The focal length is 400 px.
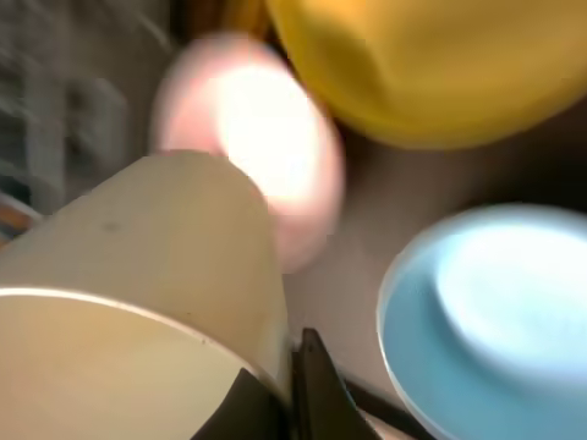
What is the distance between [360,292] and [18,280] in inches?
8.51

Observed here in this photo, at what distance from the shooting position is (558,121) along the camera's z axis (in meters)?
0.188

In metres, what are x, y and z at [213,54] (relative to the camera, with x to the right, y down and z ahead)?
(-0.054, -0.112, 0.265)

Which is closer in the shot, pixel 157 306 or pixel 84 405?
pixel 157 306

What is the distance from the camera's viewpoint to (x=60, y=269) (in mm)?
66

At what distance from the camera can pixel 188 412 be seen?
11.6 cm

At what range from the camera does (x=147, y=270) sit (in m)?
0.070

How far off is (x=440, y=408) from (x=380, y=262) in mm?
85

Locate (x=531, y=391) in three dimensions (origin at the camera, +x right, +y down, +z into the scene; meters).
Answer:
(0.125, 0.091, 0.211)

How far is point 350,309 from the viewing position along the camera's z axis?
10.37 inches

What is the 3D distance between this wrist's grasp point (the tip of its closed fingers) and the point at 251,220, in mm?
37

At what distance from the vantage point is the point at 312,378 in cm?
6.8

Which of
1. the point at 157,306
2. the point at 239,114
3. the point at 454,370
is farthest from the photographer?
the point at 239,114

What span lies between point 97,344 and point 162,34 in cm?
22.5

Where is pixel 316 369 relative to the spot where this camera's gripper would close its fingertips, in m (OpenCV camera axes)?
(0.007, -0.007, -0.023)

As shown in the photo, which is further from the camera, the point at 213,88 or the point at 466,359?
the point at 213,88

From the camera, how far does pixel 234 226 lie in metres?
0.097

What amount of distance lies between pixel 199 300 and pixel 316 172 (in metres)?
0.177

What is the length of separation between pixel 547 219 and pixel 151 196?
0.189 m

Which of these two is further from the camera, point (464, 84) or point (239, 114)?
point (239, 114)

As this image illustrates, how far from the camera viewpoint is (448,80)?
204 millimetres

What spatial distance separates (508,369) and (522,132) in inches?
4.97

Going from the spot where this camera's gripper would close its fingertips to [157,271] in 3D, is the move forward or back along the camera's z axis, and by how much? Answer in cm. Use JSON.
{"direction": "back", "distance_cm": 2.4}

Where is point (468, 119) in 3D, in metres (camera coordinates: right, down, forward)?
(0.087, -0.050, 0.198)

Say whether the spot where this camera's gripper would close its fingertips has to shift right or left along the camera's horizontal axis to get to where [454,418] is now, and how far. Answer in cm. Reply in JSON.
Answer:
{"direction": "right", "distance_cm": 8.5}

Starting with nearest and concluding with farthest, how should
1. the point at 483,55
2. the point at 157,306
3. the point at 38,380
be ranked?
the point at 157,306 < the point at 38,380 < the point at 483,55

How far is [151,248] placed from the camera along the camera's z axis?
0.249ft
